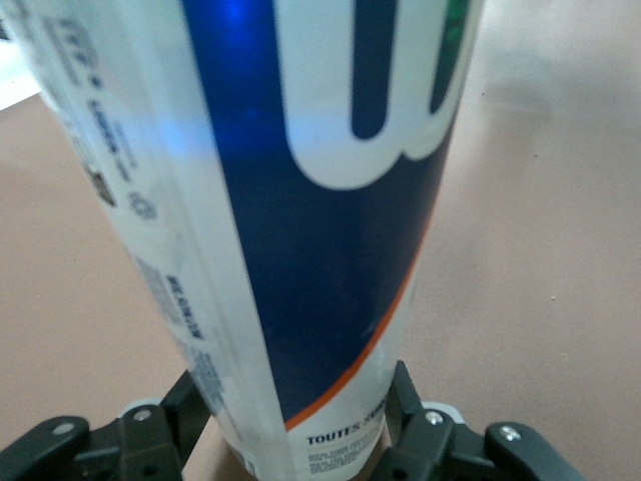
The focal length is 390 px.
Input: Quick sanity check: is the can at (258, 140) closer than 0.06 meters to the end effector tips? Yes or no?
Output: no
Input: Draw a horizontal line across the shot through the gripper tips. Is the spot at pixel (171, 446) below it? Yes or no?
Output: yes
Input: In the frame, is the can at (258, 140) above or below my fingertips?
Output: above
